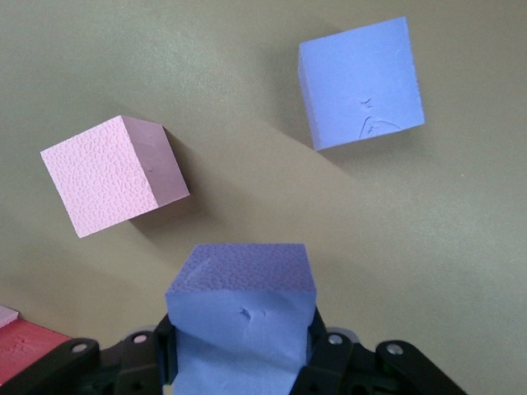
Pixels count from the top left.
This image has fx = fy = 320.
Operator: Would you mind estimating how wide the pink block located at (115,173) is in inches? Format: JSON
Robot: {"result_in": 3.3}
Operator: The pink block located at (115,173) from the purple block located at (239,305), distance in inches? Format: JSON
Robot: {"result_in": 4.9}
